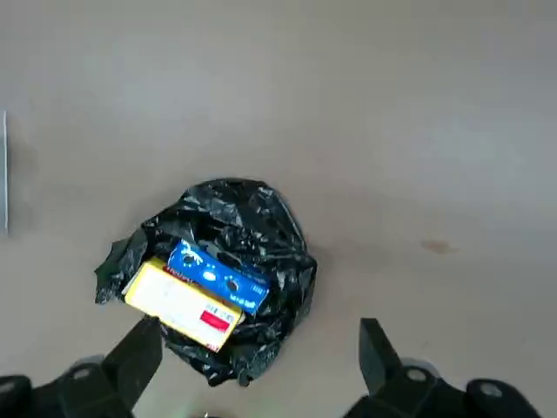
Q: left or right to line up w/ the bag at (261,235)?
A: left
